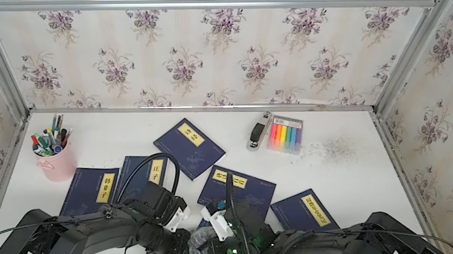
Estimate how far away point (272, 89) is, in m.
1.251
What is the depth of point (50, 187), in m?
1.057
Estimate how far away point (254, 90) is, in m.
1.251
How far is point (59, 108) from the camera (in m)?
1.272
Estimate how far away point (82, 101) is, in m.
1.256
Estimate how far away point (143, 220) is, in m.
0.698
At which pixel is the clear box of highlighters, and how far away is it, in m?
(285, 134), 1.158 m
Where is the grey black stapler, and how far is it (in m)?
(257, 136), 1.113 m
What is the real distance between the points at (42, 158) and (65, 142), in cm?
7.2
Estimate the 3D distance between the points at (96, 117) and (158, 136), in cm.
26.3
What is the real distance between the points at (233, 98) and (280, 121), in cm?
17.8
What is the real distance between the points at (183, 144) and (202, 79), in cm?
23.0
